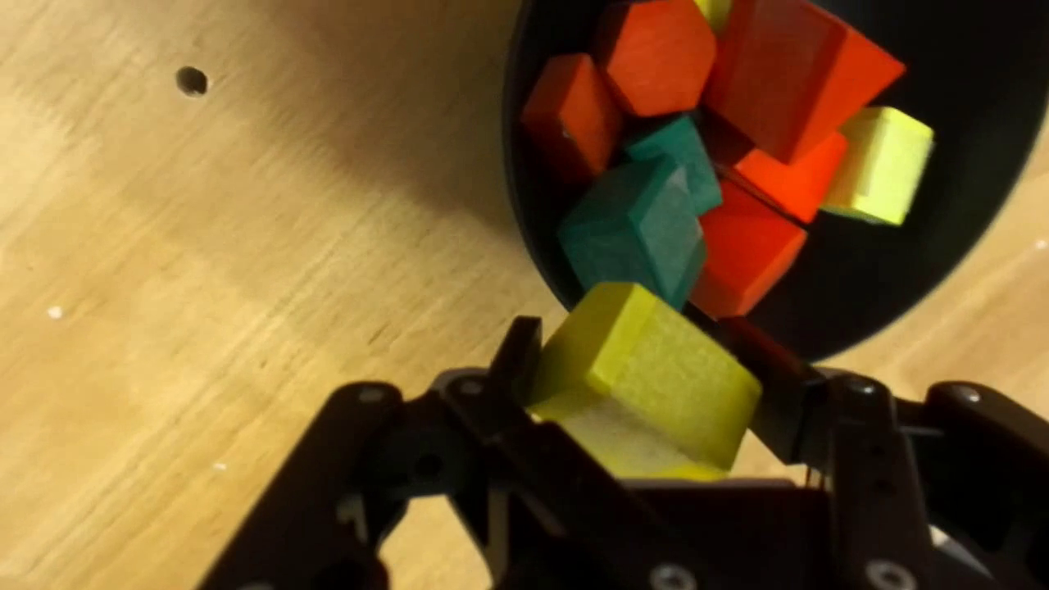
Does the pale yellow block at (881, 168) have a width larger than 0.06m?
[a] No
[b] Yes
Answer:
a
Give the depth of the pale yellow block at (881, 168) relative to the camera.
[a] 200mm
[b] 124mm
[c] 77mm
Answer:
a
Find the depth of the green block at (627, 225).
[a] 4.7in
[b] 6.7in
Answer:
b
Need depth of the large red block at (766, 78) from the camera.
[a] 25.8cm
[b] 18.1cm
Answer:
b
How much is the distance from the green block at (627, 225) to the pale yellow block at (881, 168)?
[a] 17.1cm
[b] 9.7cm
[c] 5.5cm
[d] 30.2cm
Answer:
b
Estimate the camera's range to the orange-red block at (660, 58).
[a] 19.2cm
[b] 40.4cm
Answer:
a
